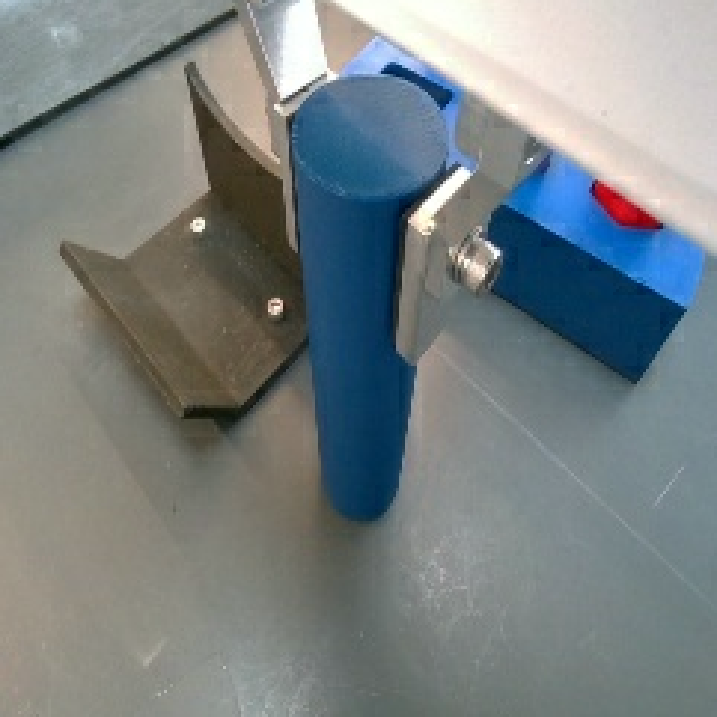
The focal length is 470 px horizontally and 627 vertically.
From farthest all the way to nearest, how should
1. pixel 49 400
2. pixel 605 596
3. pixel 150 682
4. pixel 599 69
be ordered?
pixel 49 400 → pixel 605 596 → pixel 150 682 → pixel 599 69

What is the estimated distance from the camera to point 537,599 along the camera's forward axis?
0.702 ft

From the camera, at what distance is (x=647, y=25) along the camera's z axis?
62mm

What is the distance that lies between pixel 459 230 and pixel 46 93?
0.396m

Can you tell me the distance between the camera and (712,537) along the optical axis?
230 millimetres

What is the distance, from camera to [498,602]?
0.213m

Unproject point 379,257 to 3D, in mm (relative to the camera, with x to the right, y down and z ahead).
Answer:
(5, -19, 120)

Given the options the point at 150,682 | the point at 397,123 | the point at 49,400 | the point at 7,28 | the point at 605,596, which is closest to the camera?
the point at 397,123

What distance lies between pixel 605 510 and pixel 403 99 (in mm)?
190

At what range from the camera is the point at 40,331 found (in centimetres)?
27.2

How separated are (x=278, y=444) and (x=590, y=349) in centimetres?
18.4

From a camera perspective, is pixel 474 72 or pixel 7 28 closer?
pixel 474 72

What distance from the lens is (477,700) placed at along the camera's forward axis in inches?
7.67

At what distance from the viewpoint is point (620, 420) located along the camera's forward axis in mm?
257

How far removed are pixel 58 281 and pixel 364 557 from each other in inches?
9.24

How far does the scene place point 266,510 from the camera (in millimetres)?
229

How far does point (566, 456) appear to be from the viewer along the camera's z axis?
24.6 cm

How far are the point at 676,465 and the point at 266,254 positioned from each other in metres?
0.248

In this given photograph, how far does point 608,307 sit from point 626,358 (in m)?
0.027

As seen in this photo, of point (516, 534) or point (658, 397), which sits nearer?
point (516, 534)

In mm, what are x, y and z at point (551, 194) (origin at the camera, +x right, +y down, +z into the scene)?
(107, -68, 262)

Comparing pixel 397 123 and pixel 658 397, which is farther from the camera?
pixel 658 397

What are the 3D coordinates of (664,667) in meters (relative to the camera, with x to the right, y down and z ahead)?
(0.133, 0.101, 0.203)
